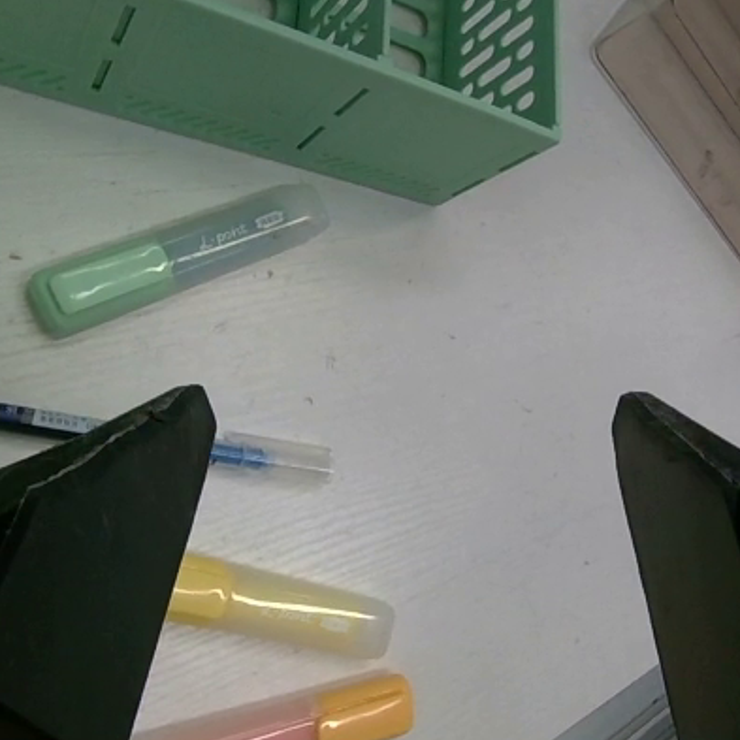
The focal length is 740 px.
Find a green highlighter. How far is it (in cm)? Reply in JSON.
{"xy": [172, 260], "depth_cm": 27.5}
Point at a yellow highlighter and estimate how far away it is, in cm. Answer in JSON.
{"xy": [281, 603], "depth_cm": 27.9}
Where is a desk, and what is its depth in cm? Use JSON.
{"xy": [469, 336], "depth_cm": 36.6}
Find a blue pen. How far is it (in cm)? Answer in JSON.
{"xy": [44, 420], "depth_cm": 24.9}
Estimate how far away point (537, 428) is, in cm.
38.0
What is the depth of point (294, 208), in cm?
30.6
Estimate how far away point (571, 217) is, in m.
0.420
